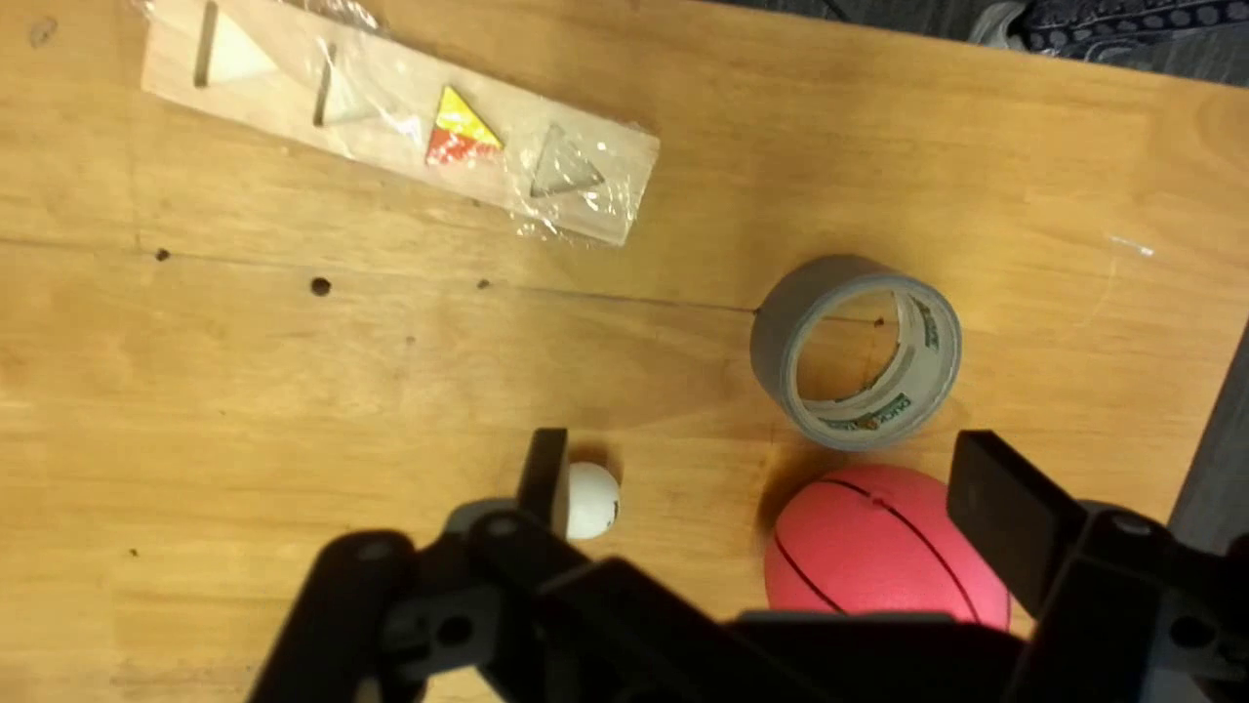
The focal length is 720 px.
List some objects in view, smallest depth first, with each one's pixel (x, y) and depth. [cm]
1. wooden triangle puzzle board: [286, 70], 30.4 cm
2. red rubber ball: [874, 538], 32.7 cm
3. gray duct tape roll: [922, 372], 37.1 cm

